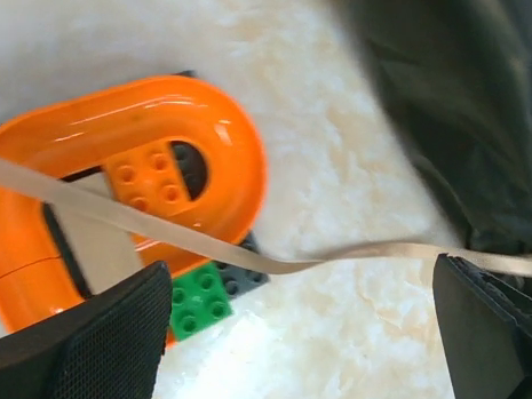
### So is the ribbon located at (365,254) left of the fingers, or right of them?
right

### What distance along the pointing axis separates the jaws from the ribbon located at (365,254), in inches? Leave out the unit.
4

